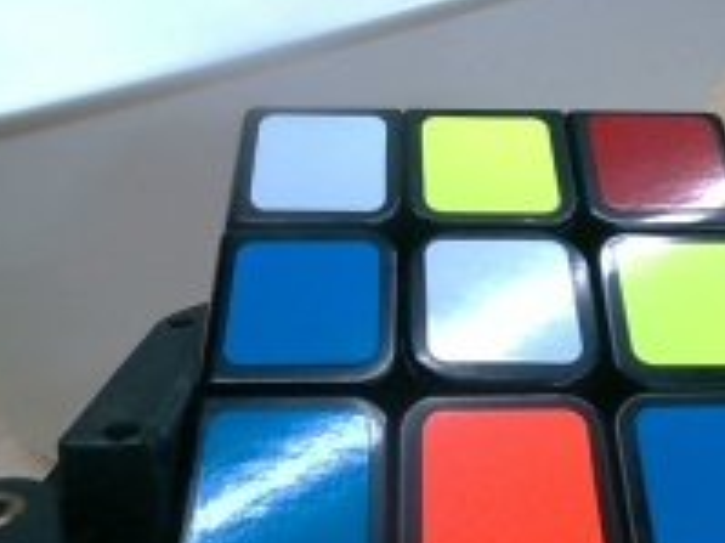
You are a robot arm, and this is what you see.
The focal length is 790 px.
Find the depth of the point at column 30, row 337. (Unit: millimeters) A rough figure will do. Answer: 172
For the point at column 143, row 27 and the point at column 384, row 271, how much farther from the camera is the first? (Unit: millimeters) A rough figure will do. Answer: 233
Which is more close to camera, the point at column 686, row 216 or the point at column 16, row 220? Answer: point at column 686, row 216
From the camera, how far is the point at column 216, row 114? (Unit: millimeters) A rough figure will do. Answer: 141
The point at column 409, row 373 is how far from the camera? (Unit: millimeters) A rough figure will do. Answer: 80
